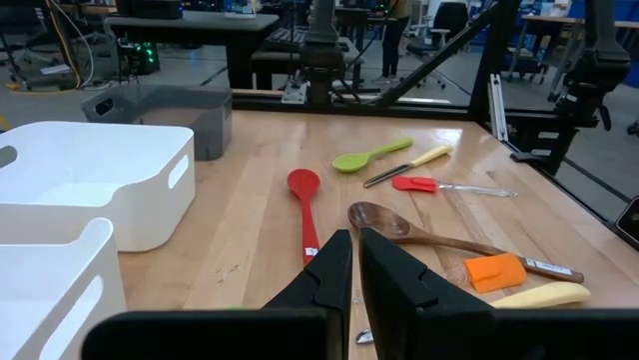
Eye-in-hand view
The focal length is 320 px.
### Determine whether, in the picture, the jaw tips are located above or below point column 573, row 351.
Above

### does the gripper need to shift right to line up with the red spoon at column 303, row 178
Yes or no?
No

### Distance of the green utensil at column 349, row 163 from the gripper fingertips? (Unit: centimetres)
37.7 centimetres

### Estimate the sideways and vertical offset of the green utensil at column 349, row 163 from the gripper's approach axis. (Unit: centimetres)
Right by 3.0 centimetres, then down by 8.2 centimetres

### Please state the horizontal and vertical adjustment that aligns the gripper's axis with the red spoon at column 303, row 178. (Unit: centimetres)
Left by 3.7 centimetres, then down by 8.6 centimetres

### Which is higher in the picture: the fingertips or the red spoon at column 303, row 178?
The red spoon at column 303, row 178

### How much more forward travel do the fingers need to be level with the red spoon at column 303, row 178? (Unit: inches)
12.3 inches

